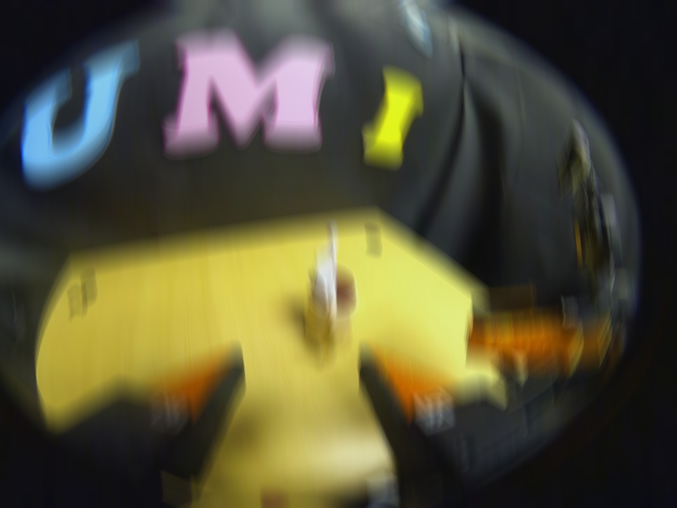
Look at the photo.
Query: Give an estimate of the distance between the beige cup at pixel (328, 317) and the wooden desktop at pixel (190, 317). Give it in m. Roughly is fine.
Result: 0.26
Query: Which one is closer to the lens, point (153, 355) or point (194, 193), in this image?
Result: point (153, 355)
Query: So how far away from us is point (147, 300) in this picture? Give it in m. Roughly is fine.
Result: 0.33
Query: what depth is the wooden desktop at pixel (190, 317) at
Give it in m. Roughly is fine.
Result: 0.33
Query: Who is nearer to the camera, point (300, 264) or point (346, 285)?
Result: point (346, 285)
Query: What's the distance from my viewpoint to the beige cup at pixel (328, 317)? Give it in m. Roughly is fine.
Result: 0.32
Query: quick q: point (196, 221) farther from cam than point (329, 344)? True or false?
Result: true
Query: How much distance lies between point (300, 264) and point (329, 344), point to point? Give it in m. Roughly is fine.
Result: 0.27
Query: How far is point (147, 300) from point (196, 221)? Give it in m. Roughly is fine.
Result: 0.25
